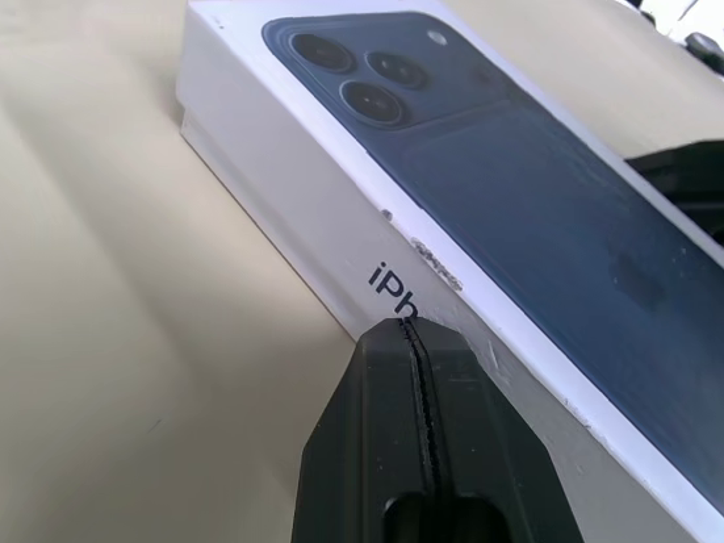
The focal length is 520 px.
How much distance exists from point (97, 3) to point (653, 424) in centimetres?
18.7

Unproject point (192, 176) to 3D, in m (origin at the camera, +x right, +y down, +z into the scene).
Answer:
(-0.043, -0.024, 0.133)

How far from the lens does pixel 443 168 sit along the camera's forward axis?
11.3 centimetres

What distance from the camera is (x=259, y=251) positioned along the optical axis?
0.416ft

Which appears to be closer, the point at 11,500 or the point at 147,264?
the point at 11,500

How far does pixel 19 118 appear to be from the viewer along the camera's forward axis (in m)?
0.121

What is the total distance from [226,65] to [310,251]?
1.75 inches

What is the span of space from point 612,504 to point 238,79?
0.357 ft

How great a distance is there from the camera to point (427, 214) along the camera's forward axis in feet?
0.329

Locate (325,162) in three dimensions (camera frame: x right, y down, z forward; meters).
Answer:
(-0.007, -0.021, 0.102)

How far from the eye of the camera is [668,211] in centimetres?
15.6

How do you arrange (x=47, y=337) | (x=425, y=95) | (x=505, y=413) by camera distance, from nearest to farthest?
(x=505, y=413), (x=47, y=337), (x=425, y=95)

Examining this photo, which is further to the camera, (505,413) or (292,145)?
(292,145)

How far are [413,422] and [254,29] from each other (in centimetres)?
9.7

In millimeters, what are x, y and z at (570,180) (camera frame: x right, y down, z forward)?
(56, -24, 139)

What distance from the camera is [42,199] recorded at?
111 millimetres

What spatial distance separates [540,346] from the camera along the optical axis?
0.294 feet

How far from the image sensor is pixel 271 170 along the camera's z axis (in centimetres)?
11.6

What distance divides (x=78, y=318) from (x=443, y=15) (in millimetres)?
148

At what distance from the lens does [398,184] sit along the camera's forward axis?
0.337 ft

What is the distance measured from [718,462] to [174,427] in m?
0.099

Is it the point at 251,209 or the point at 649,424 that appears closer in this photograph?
the point at 649,424

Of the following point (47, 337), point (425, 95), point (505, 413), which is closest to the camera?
point (505, 413)
